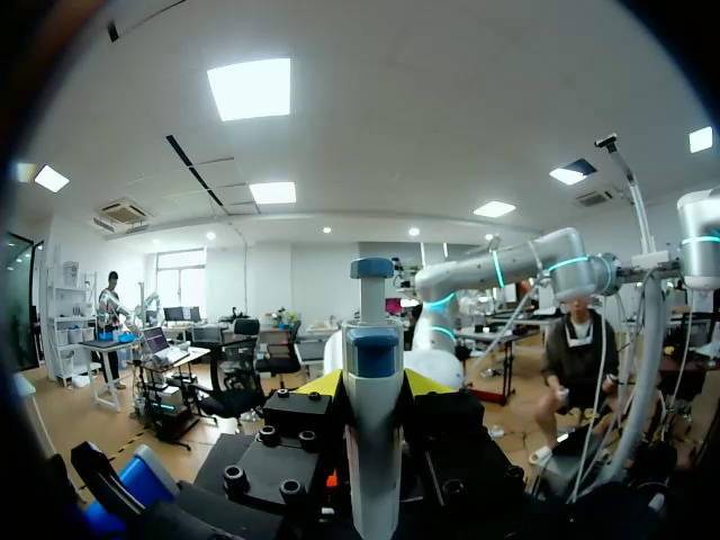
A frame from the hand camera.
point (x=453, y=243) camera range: 633.4 cm.
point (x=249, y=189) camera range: 265.0 cm.
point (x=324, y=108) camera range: 152.1 cm.
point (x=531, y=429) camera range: 136.5 cm.
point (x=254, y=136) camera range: 168.6 cm.
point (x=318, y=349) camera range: 199.6 cm.
